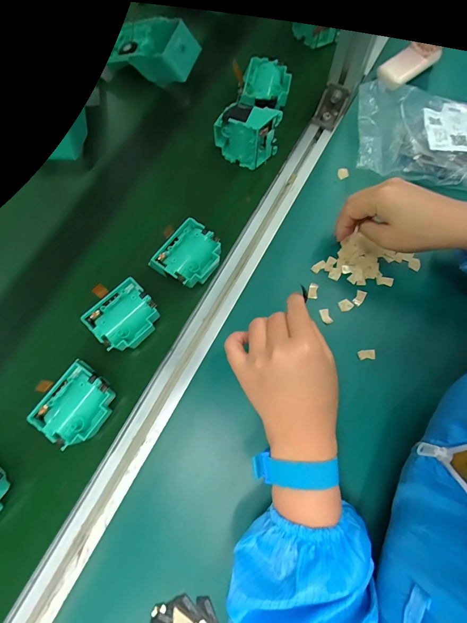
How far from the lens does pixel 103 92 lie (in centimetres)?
52.7

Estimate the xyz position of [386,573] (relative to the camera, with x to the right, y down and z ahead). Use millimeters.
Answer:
(118, 203, 258)

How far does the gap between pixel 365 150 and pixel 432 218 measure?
14.8cm

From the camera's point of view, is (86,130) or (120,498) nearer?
(120,498)

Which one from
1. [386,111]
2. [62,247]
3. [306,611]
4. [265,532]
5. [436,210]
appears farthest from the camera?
[62,247]

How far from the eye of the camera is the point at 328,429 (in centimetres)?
27.5

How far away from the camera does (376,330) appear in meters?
0.410

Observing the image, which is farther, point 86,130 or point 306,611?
point 86,130

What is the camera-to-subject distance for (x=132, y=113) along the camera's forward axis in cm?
51.0

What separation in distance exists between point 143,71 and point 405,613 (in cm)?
68.0

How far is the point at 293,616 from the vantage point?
22.9cm

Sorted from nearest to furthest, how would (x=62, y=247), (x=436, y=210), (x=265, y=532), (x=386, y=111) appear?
(x=265, y=532)
(x=436, y=210)
(x=386, y=111)
(x=62, y=247)

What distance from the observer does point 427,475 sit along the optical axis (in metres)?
0.267

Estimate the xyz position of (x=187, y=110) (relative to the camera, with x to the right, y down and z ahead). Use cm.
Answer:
(-6.9, -29.8, 49.4)

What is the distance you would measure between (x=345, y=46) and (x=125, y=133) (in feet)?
1.042

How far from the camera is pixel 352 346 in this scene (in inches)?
15.88

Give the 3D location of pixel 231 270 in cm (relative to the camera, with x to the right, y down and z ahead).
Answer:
(-0.3, -5.2, 43.2)

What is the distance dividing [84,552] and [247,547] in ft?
0.617

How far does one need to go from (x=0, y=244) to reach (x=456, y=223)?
22.46 inches

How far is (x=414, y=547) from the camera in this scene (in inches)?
9.65

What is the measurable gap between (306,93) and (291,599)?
612mm

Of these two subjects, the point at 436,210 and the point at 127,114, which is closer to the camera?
the point at 436,210

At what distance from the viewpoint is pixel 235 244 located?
0.445 m
